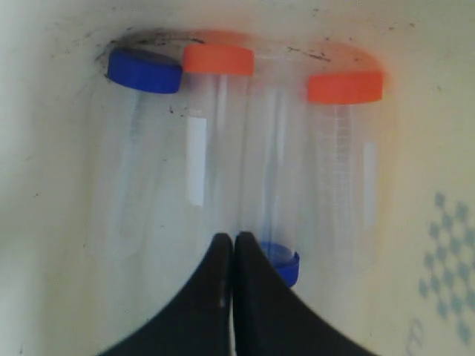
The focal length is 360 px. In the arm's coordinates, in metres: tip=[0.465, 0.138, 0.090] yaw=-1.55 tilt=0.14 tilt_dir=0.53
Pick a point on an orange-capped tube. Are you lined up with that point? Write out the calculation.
Orange-capped tube: at (217, 111)
Spot straight below the gripper: (243, 184)
Gap right in the image ~ -0.016 m
Gap up in the image ~ 0.040 m
Image right, in the arm's axes = (cos(yaw), sin(yaw)) = (cos(-1.55), sin(-1.55)) = (0.021, -1.000)
Image up, in the arm's axes = (-sin(yaw), cos(yaw)) = (1.000, 0.021)
Move = gap right * image right + gap up * image up = -0.016 * (0.021, -1.000) + 0.040 * (1.000, 0.021) = (0.040, 0.017) m
Target = tip + move = (0.465, 0.138) + (0.040, 0.017) = (0.505, 0.155) m
Length of the move = sqrt(0.040**2 + 0.017**2) = 0.043 m
Lined up (within 0.02 m)? 0.043 >= 0.02, so no
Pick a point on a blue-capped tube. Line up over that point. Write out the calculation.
Blue-capped tube: at (142, 133)
Spot straight below the gripper: (243, 184)
Gap right in the image ~ -0.056 m
Gap up in the image ~ 0.026 m
Image right, in the arm's axes = (cos(yaw), sin(yaw)) = (cos(-1.55), sin(-1.55)) = (0.021, -1.000)
Image up, in the arm's axes = (-sin(yaw), cos(yaw)) = (1.000, 0.021)
Move = gap right * image right + gap up * image up = -0.056 * (0.021, -1.000) + 0.026 * (1.000, 0.021) = (0.025, 0.057) m
Target = tip + move = (0.465, 0.138) + (0.025, 0.057) = (0.490, 0.195) m
Length of the move = sqrt(0.025**2 + 0.057**2) = 0.062 m
Lined up before moving (within 0.02 m)? 0.062 >= 0.02, so no
